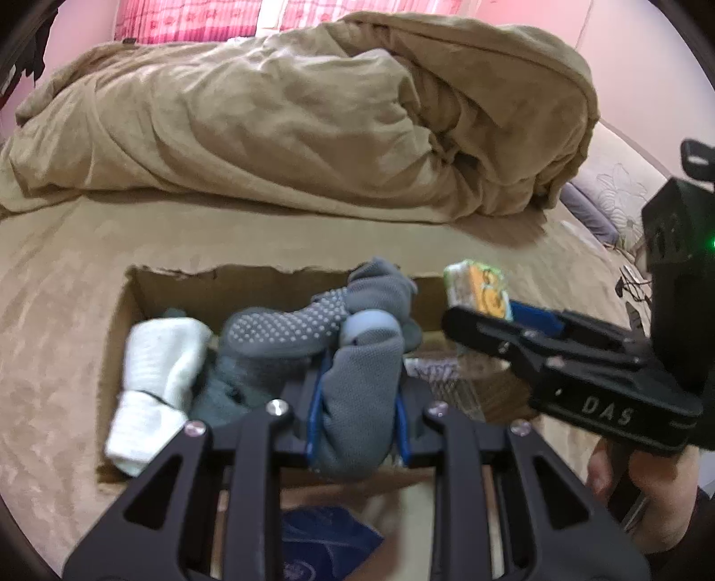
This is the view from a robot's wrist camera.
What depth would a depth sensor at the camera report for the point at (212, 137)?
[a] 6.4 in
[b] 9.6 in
b

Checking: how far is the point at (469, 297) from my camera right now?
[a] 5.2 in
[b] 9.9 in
a

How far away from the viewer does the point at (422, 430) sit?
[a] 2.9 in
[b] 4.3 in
a

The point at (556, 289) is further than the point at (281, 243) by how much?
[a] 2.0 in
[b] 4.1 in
b

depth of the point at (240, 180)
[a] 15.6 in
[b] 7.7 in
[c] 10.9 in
c

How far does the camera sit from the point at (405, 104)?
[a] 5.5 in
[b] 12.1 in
b

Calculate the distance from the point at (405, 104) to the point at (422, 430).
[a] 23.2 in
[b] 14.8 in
b

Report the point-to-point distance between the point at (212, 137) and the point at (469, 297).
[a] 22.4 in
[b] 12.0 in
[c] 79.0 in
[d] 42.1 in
b

